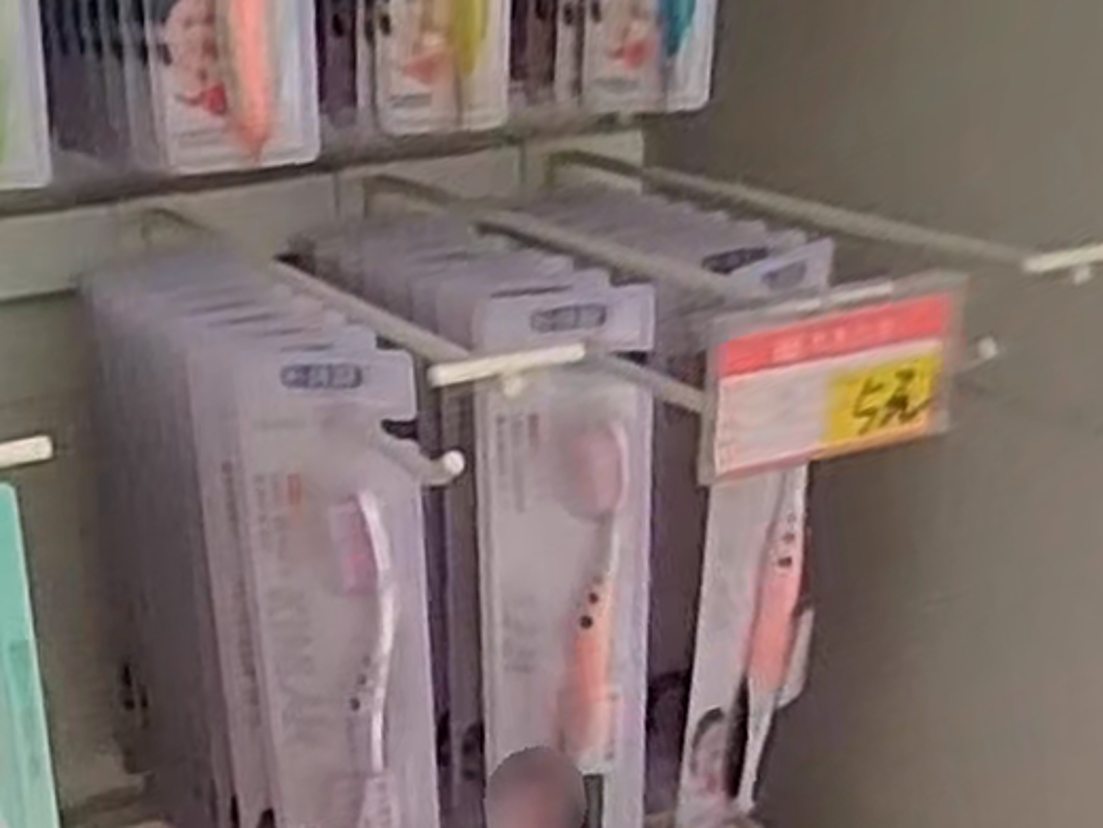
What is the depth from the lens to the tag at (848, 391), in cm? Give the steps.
Edges: (706, 401), (961, 346)
Real size across the line of sight ≈ 6.9 cm
Size in the image = sqrt((961 - 706)^2 + (401 - 346)^2) = 261 px
Focal length ≈ 1660 px
Depth = focal length * real size / size in the image = 1660 * 6.9 / 261 = 43.9 cm
